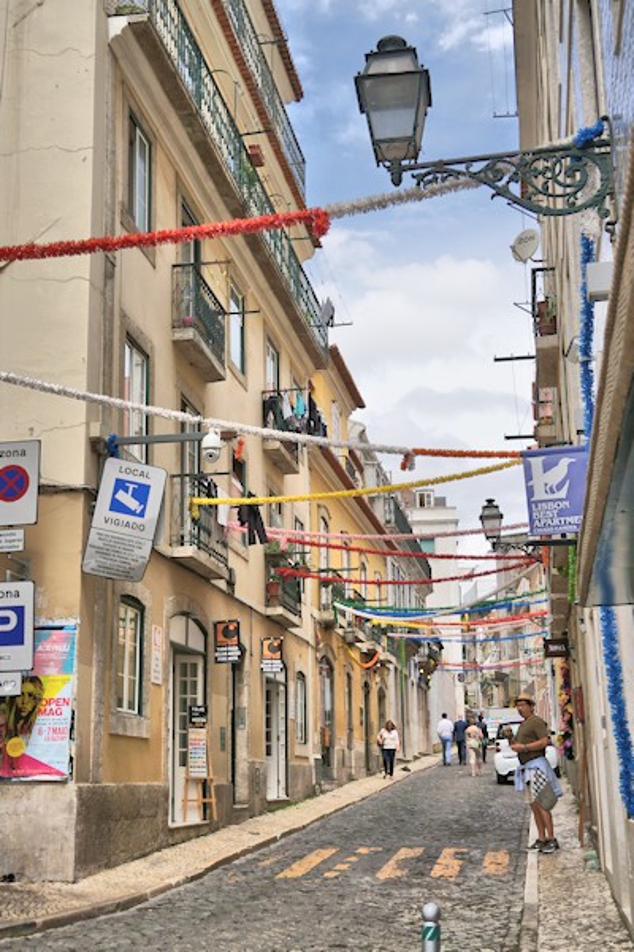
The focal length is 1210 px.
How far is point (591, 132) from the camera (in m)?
6.461
